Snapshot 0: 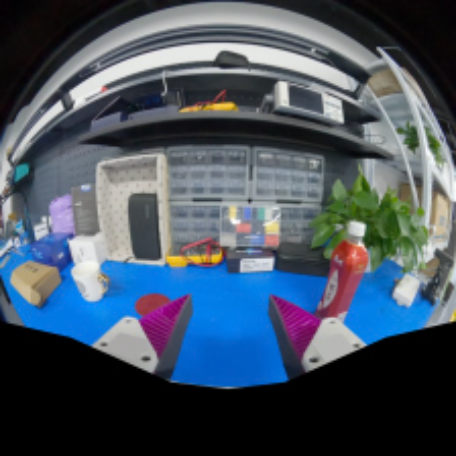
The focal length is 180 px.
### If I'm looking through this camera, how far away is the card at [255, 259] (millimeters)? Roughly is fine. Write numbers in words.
Five hundred twelve millimetres.

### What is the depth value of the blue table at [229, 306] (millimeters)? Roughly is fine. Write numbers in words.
Three hundred seventy-four millimetres.

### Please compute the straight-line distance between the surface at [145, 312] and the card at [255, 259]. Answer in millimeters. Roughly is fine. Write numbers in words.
Three hundred thirty-three millimetres.

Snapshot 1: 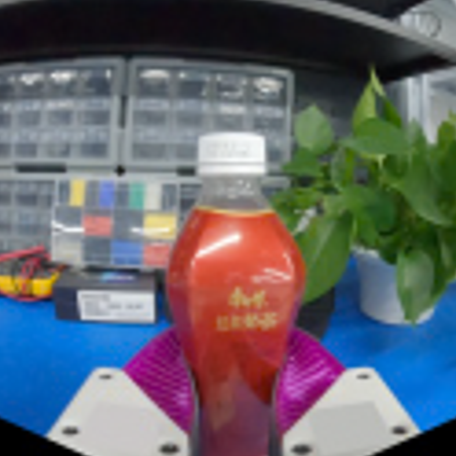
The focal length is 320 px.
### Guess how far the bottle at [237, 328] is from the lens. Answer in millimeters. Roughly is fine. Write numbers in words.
One hundred millimetres.

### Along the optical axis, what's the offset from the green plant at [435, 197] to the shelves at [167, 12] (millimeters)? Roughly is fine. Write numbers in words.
One hundred thirty-nine millimetres.

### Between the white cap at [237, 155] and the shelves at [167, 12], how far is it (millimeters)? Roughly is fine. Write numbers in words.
Four hundred twenty-one millimetres.

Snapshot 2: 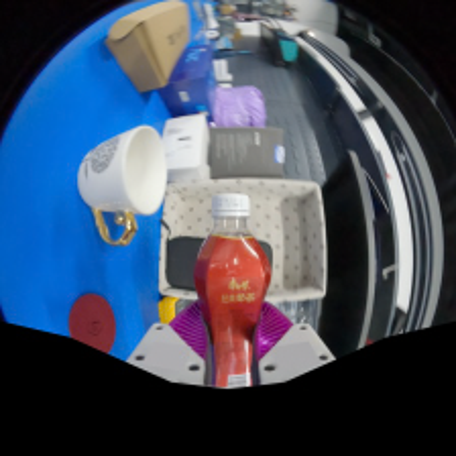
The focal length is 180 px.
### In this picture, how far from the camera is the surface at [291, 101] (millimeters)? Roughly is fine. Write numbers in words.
Seven hundred forty-four millimetres.

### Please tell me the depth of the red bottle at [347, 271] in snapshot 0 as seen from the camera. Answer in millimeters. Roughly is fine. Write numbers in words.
Two hundred fourteen millimetres.

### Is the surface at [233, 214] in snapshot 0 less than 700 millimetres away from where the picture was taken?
Yes.

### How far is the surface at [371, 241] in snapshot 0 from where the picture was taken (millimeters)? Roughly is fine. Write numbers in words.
Four hundred thirteen millimetres.

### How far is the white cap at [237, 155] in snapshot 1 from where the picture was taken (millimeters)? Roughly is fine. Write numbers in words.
One hundred five millimetres.

